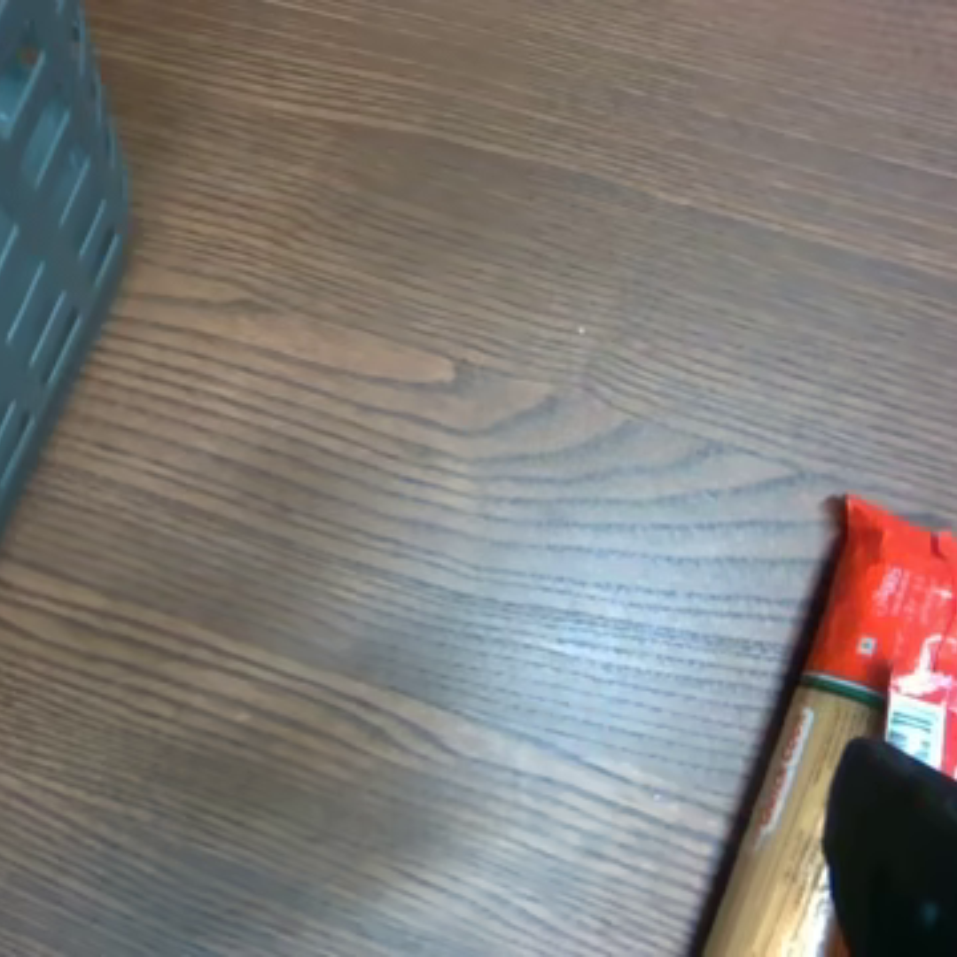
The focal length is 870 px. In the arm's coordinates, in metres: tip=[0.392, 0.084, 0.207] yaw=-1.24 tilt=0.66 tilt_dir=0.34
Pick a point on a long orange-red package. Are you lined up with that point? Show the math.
Long orange-red package: at (915, 719)
Going straight down, the gripper lands at: (359, 704)
Gap right in the picture ~ 0.168 m
Gap up in the picture ~ -0.002 m
Picture right, in the arm's axes = (cos(yaw), sin(yaw)) = (cos(-1.24), sin(-1.24)) = (0.325, -0.946)
Picture up, in the arm's axes = (-sin(yaw), cos(yaw)) = (0.946, 0.325)
Move = gap right * picture right + gap up * picture up = 0.168 * (0.325, -0.946) + (-0.002) * (0.946, 0.325) = (0.053, -0.160) m
Goal = tip + move = (0.392, 0.084) + (0.053, -0.160) = (0.445, -0.076) m
Length of the move = sqrt(0.053**2 + (-0.160)**2) = 0.169 m
Lined up (within 0.02 m)? 0.169 >= 0.02, so no
